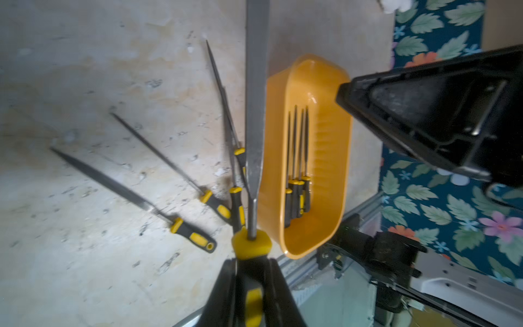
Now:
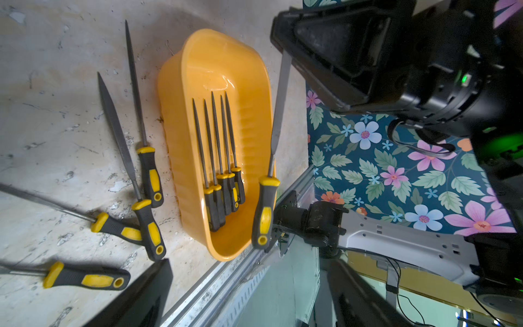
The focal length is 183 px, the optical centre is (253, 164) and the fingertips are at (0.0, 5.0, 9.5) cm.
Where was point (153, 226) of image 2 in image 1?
[242, 209]
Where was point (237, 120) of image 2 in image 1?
[314, 132]
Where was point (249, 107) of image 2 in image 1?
[326, 122]
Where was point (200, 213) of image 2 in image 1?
[278, 207]
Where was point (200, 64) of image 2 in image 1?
[295, 83]
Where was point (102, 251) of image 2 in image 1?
[201, 219]
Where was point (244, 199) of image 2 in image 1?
[308, 209]
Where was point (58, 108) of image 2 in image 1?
[198, 109]
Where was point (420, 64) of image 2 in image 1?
out of view
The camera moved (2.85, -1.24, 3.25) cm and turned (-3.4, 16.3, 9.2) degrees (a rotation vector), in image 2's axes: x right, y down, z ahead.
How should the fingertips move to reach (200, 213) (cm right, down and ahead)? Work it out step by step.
In image 1: (278, 207)
Lens distortion: small
Corrected for the turn = (278, 207) rotated by (3.4, -16.3, -9.2) degrees = (231, 195)
Disparity in x = 231 - 200 = 31 px
Pixels from centre = 231 - 253 = -22 px
Depth = (focal length × move right - pixels from centre × move ahead) / disparity = (183 × 2.85 - (-22) × 3.25) / 31 = (521.55 - (-71.5)) / 31 = 593.05 / 31 = 19.1 cm
Right of the camera ≈ -5.5 cm
Down from the camera ≈ 4.8 cm
Offset = (right, down, depth) - fingertips = (-5.5, 4.8, 19.1) - (0.0, 5.0, 9.5) = (-5.5, -0.2, 9.6) cm
Would closing now pinch that exact spot? no
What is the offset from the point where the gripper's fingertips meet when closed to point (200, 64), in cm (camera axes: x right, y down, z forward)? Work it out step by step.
In image 1: (295, 83)
Lens distortion: small, but non-square pixels can throw off triangulation
Estimated depth ≈ 24.9 cm
Right of the camera ≈ -7.2 cm
Down from the camera ≈ -12.7 cm
Offset = (right, down, depth) - fingertips = (-7.2, -12.7, 24.9) - (0.0, 5.0, 9.5) = (-7.2, -17.7, 15.4) cm
Would closing now pinch that exact spot? no
